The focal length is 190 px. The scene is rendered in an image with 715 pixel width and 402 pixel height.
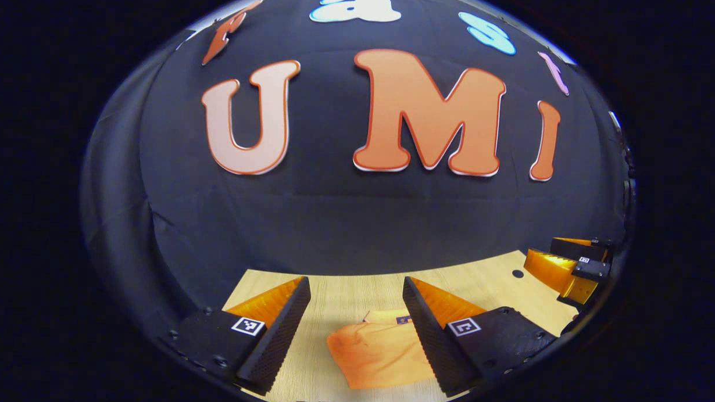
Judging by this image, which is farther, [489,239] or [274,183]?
[489,239]

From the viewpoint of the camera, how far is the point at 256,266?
523 mm

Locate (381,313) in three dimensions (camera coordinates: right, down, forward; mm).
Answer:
(65, 341, 410)

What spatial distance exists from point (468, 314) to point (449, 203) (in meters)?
0.403

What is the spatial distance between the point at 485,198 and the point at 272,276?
72.3cm

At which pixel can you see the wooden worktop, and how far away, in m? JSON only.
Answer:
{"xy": [357, 291], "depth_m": 0.508}

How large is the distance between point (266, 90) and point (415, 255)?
0.668 meters

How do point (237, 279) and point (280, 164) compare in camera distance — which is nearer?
point (280, 164)

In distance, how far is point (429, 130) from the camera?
1.135ft

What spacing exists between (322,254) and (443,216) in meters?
0.368

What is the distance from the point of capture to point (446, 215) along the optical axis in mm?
457

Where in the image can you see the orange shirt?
(380, 352)

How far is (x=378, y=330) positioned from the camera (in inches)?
13.51

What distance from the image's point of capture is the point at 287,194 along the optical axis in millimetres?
449

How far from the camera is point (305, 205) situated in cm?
46.2

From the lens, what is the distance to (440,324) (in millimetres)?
71

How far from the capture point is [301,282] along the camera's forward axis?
5.24 inches

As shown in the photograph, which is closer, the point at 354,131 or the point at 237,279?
the point at 354,131

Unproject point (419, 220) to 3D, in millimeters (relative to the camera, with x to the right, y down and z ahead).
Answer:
(166, 59, 473)
